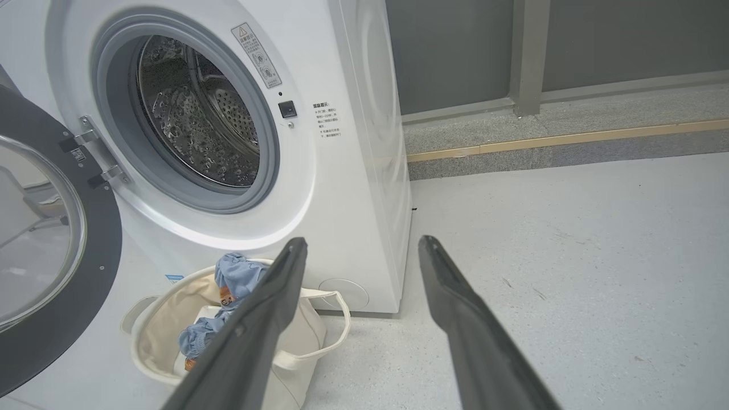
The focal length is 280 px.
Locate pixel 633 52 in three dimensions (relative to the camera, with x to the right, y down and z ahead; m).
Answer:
(0.978, -0.543, 0.950)

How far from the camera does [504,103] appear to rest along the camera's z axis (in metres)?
1.14

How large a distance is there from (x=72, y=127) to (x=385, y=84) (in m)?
0.60

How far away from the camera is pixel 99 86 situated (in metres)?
0.45

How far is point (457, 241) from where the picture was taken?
79.5 centimetres

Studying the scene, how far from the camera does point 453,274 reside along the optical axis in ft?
0.29

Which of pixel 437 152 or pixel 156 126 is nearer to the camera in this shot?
pixel 156 126

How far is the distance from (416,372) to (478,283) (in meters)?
0.26

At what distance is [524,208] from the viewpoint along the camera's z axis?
0.85 meters

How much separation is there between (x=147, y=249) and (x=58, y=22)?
492mm

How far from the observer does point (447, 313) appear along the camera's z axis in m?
0.08

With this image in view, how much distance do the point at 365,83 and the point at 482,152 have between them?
28.21 inches

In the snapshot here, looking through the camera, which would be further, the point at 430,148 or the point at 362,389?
the point at 430,148

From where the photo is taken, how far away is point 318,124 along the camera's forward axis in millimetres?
395

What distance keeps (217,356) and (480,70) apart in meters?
1.31

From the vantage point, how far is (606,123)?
0.92m

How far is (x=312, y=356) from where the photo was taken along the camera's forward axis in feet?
1.36

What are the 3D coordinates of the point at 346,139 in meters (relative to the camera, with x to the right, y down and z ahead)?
(-0.021, -0.091, 0.400)

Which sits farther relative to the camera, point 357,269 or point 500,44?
point 500,44

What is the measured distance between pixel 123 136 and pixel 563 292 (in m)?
0.93

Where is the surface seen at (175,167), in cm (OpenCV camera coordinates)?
(-39.0, -7.6, 58.5)
